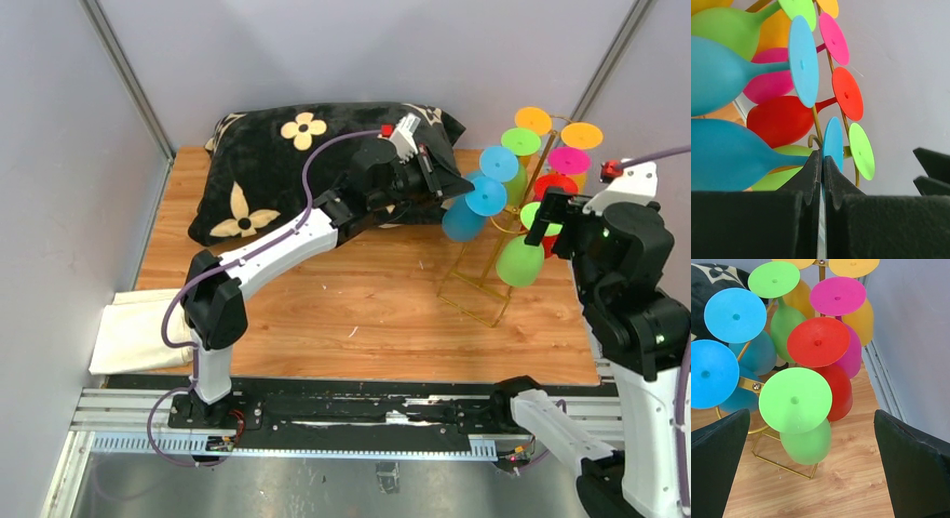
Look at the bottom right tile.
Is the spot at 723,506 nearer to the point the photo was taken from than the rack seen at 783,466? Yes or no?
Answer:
yes
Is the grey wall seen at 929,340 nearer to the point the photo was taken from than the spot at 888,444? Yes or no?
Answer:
no
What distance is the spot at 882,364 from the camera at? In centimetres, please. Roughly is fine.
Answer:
about 68cm
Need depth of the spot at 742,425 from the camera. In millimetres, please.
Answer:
about 136mm
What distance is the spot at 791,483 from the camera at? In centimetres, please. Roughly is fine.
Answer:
about 49cm
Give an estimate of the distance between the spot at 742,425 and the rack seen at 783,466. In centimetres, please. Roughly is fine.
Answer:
about 41cm
